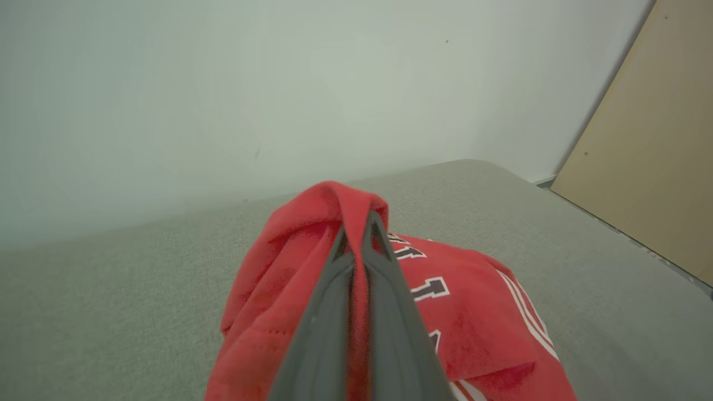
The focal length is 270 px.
- Give the 3D distance separating the surface at (x=194, y=314) and the surface at (x=77, y=164). No need to be exact.
- 325 mm
- Which of the surface at (x=194, y=314) or the surface at (x=254, y=53) is the shorter distance from the camera?
- The surface at (x=194, y=314)
- What's the camera depth reading for the surface at (x=77, y=164)? No need to be exact.
- 348 mm
- The surface at (x=481, y=199) is less than 1100 mm from camera, true? Write 1 for yes and 0 for no.
- 1
- What depth would a depth sensor at the camera report for the surface at (x=659, y=270)? No need to be exact.
- 386 mm
- As seen in the photo, which lies farther from the camera: the surface at (x=58, y=258) or the surface at (x=545, y=277)?
- The surface at (x=545, y=277)
- Not the pixel distance, the real one: how far is the surface at (x=545, y=277) from the surface at (x=659, y=270)? No need to be exact.
- 245 mm
